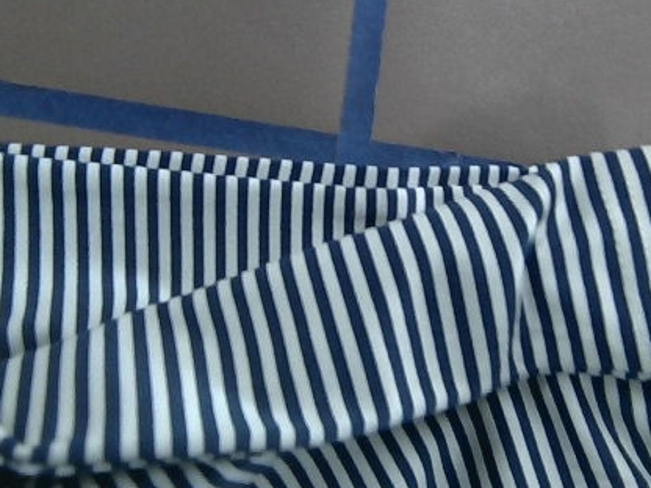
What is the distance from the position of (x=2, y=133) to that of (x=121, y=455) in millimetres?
91

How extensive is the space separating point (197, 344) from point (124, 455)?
1.31 inches

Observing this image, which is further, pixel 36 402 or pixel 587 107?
pixel 587 107

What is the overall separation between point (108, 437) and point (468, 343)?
0.327 feet

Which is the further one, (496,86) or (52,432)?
(496,86)

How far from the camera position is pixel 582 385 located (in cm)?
21.2

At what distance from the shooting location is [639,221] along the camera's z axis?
7.34 inches

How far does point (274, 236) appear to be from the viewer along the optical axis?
19.7 cm

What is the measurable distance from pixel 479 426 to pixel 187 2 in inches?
5.99

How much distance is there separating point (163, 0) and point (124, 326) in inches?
3.60

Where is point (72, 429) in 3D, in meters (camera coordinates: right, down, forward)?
(-0.064, 0.047, 0.191)

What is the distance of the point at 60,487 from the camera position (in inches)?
7.61

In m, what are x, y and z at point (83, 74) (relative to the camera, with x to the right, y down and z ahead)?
(-0.066, -0.047, 0.202)

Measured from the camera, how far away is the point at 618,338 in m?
0.20

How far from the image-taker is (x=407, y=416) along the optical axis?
8.13 inches

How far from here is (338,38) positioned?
0.691 ft

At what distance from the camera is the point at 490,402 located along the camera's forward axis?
0.716 feet

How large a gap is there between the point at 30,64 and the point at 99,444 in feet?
0.34

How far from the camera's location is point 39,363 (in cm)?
19.9

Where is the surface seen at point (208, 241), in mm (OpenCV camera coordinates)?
(-31, -1, 196)
